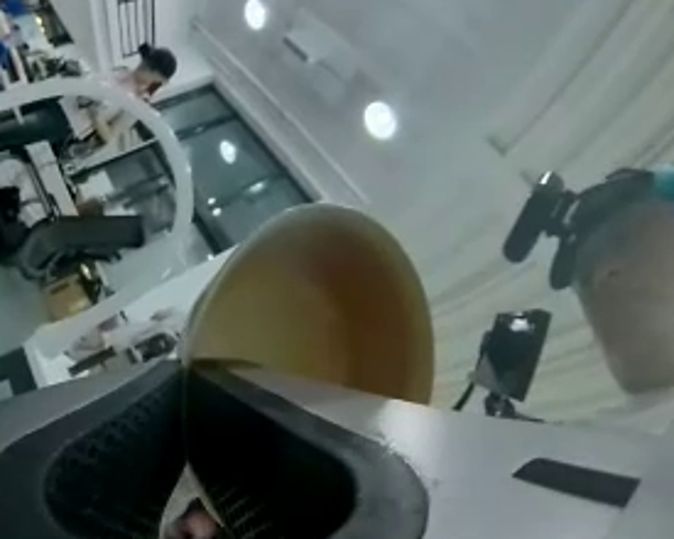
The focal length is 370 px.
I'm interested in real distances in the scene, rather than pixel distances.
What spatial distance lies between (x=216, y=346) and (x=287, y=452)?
6.4 centimetres

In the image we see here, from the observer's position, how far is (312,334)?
0.165 meters

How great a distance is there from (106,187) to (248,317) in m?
5.847

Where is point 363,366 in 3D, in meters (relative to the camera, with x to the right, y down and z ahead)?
(0.013, 0.042, 0.174)

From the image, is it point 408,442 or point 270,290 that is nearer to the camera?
point 408,442

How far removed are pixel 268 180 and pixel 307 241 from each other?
6.057 m

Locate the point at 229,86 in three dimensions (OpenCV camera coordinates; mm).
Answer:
(-1748, -3241, 5950)

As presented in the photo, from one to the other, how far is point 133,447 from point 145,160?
6191 millimetres

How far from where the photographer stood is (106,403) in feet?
0.243

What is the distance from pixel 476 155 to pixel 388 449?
7.229 ft

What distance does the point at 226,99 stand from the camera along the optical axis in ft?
20.174

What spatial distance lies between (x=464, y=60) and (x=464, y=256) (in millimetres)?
2370

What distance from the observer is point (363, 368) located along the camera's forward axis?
17.4cm

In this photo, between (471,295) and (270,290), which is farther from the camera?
(471,295)

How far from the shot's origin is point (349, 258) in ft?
0.521

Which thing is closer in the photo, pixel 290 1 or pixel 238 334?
pixel 238 334

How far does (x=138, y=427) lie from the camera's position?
82 millimetres

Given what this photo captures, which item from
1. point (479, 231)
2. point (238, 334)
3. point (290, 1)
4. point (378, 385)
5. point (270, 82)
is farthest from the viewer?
point (270, 82)

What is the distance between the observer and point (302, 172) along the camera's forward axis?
5.795m

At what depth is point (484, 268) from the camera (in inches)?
93.89

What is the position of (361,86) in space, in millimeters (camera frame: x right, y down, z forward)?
(429, -2264, 4572)

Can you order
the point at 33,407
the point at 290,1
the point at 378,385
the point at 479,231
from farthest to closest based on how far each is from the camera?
the point at 290,1
the point at 479,231
the point at 378,385
the point at 33,407

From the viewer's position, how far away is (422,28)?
3.681 m
